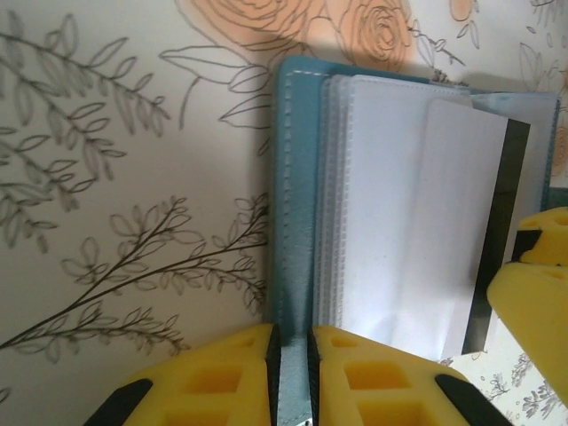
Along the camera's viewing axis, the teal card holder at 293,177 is 9 cm out.
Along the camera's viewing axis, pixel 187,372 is 7 cm out.
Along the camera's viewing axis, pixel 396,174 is 10 cm out.
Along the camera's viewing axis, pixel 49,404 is 7 cm out.
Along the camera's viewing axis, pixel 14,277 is 6 cm out.
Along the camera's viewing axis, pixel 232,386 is 7 cm out.
